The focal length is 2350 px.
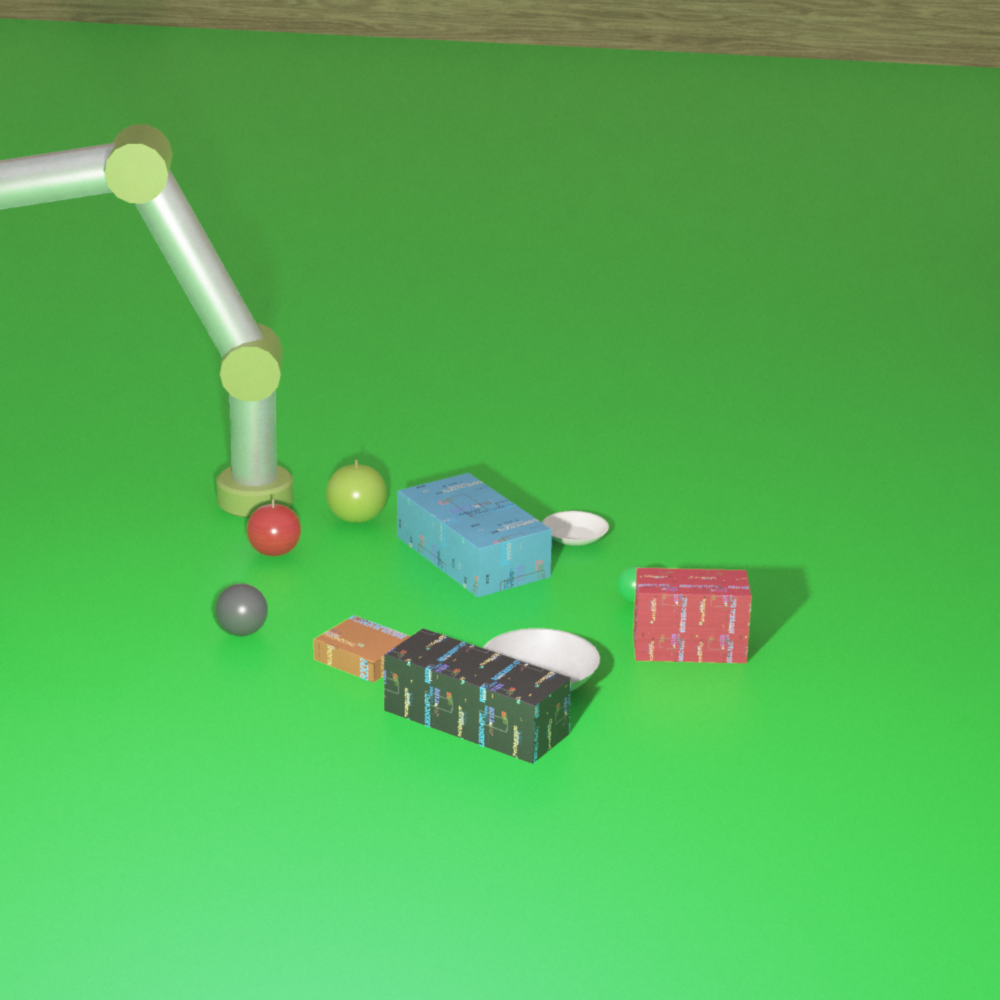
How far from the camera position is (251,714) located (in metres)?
2.38

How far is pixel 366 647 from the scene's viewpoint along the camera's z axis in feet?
8.07

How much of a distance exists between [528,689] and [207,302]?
2.196 feet

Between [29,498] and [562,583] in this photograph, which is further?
[29,498]

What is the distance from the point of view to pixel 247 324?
2714 mm

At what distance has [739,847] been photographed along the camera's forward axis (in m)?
2.18

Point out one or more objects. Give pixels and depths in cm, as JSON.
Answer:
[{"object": "bowl", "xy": [576, 527], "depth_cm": 277.8}]

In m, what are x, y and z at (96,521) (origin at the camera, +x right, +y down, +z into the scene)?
(-0.476, 0.025, 2.776)

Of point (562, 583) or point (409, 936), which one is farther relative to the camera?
point (562, 583)

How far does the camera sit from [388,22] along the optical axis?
15.868ft

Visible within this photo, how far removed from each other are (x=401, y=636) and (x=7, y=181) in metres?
0.68

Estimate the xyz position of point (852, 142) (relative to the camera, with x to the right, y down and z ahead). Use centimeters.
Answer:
(63.5, -64.4, 423.8)

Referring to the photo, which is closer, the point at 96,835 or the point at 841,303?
the point at 96,835

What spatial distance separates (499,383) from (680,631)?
2.578 ft

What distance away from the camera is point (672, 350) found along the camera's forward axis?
3.31 m

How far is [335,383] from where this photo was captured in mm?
3172

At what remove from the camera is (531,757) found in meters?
2.30

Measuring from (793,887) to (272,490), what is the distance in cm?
92.1
